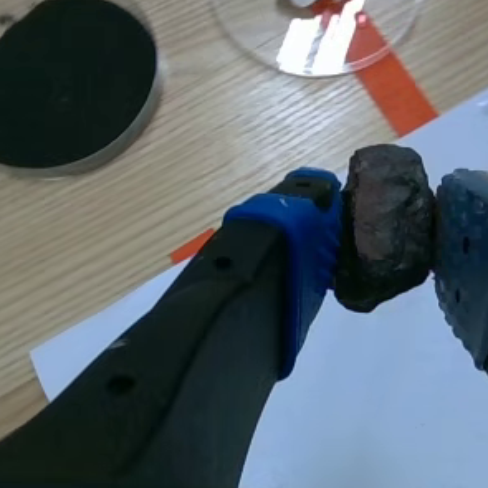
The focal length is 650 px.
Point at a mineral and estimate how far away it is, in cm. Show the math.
Location: (386, 245)
Opposite edges: (381, 304), (395, 146)
Size in pixels = √((395 - 381)² + (304 - 146)²) = 159 px
Actual size ≈ 3.4 cm
Distance from the camera = focal length · actual size / size in pixels = 650 · 3.4 / 159 = 13.9 cm
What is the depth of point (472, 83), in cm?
27.5
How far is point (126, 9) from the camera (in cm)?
27.6
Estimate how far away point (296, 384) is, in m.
0.236
